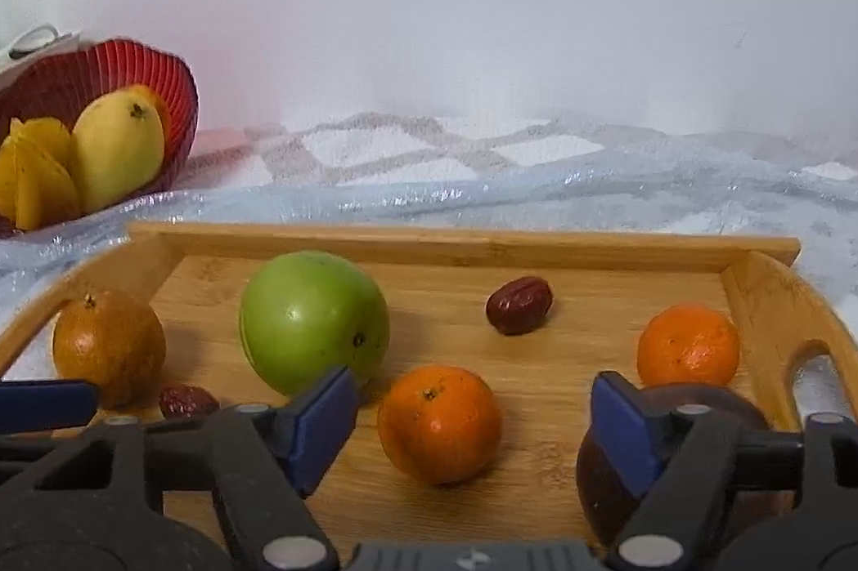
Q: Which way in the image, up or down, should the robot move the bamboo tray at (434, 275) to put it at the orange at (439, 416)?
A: Down
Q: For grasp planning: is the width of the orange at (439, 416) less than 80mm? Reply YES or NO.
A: YES
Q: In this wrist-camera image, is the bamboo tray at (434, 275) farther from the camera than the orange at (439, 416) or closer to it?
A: Farther
